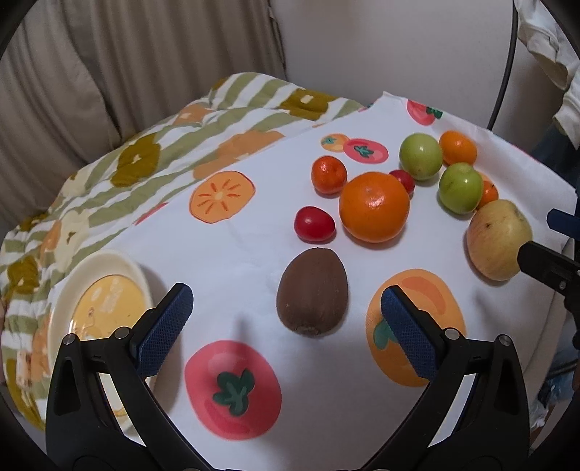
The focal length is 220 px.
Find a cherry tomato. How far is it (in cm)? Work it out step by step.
Position in the image: (315, 226)
Endpoints: (294, 224), (335, 224)
Size in pixels = 335 - 294 = 41 px
Physical size ≈ 3.5 cm
Depth = focal length * physical size / size in pixels = 220 * 3.5 / 41 = 18.8 cm
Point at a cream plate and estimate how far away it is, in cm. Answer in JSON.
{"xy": [107, 295], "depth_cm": 17.6}
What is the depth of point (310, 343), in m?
0.144
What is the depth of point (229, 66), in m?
1.034
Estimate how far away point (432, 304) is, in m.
0.143
